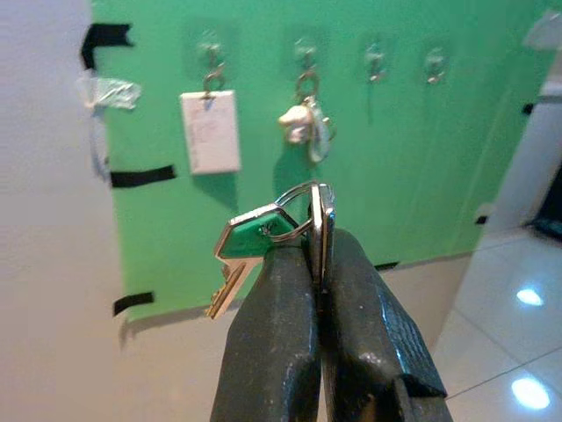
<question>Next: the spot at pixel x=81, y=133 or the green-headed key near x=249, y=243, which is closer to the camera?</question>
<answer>the green-headed key near x=249, y=243</answer>
